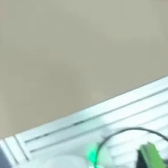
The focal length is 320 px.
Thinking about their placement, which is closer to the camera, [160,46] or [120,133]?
[160,46]

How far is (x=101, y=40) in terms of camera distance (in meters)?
0.514

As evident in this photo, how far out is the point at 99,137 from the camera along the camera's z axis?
2.411ft

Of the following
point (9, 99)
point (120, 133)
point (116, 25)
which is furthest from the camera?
point (120, 133)

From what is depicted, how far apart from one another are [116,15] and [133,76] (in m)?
0.109

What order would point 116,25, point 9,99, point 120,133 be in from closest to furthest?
point 116,25 → point 9,99 → point 120,133

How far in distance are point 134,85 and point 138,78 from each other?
0.014m

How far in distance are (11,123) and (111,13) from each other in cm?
26.5

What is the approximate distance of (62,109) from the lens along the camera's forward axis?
0.556 m

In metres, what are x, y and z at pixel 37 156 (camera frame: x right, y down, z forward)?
(-0.111, 0.178, 0.756)

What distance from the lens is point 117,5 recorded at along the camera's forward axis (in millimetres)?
495

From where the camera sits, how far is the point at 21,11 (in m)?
0.498

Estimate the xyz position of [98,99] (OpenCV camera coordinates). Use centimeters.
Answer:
(2.6, 2.7, 54.8)

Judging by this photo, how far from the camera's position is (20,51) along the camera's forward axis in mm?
522

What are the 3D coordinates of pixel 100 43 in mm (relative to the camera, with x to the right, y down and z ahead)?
(28, -65, 516)

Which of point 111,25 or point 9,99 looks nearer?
point 111,25

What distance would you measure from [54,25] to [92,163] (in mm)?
377

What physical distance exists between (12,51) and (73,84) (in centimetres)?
11.9

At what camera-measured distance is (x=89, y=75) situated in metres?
0.534

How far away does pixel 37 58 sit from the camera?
526mm

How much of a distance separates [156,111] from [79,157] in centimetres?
20.9

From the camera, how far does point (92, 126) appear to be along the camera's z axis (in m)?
0.727
